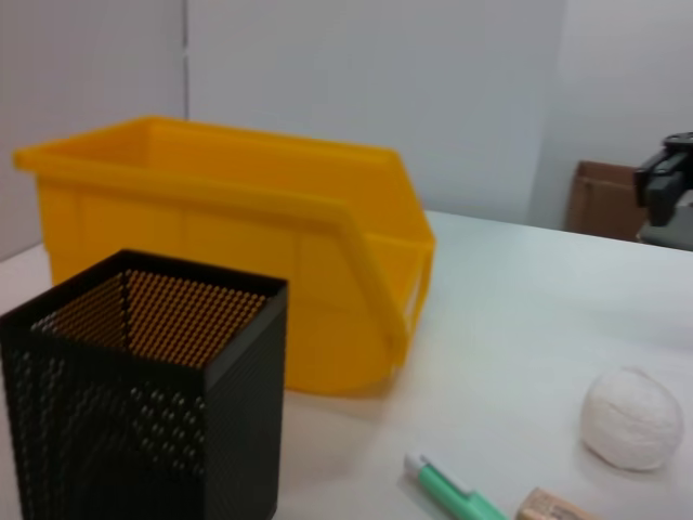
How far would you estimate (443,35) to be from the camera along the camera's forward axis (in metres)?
0.686

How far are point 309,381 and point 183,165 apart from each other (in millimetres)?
191

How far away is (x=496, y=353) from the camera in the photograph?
0.435 metres

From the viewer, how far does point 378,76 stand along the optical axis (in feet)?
2.339

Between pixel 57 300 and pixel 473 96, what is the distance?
56.3 cm

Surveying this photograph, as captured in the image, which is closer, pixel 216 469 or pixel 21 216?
pixel 216 469

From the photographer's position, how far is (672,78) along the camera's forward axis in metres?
2.350

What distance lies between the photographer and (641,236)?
1.854 metres

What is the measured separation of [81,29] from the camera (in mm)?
563

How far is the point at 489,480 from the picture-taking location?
0.319m

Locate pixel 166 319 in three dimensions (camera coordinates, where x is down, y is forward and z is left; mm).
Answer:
(23, 269, 70)

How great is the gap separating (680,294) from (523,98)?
25.9 centimetres

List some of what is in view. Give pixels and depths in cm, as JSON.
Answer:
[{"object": "pen holder", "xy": [141, 402], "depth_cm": 19.6}]

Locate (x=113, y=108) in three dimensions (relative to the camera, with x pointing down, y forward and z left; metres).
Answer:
(-0.145, 0.626, 0.213)

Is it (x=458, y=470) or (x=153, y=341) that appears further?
(x=458, y=470)

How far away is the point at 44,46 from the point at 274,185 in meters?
0.232

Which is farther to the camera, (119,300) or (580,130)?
(580,130)

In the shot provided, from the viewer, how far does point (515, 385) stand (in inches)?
15.81
